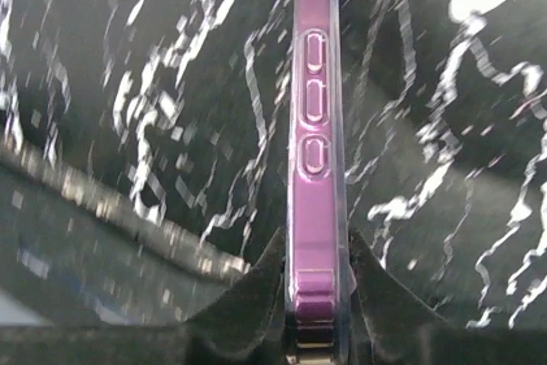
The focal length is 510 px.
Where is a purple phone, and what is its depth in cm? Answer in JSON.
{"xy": [318, 281], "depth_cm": 8.4}
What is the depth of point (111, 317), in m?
0.38
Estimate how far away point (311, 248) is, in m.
0.09
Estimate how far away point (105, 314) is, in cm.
37.6
